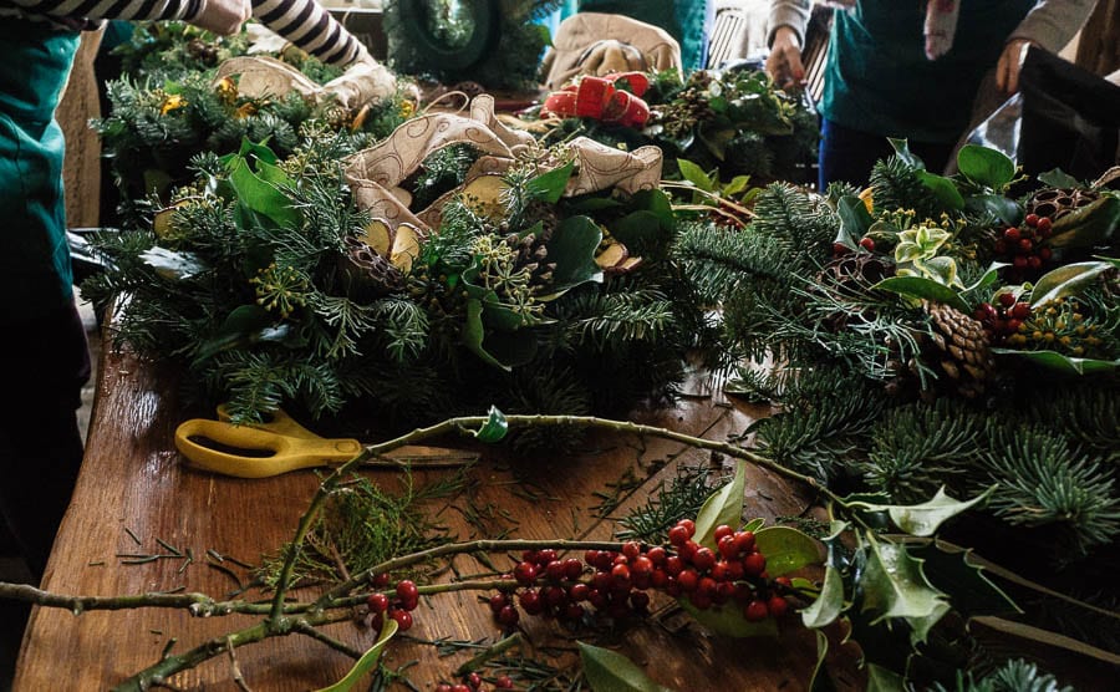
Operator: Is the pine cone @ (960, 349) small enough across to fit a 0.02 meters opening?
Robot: No.
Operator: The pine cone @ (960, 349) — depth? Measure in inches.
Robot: About 32.0 inches.
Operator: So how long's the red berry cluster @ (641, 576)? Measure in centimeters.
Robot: About 16.7 centimeters.
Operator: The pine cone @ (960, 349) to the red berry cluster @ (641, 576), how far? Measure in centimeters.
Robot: About 25.2 centimeters.
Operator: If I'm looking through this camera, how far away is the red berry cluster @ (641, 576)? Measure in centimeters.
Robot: About 73.3 centimeters.
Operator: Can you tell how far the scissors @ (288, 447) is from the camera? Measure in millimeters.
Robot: About 903 millimeters.
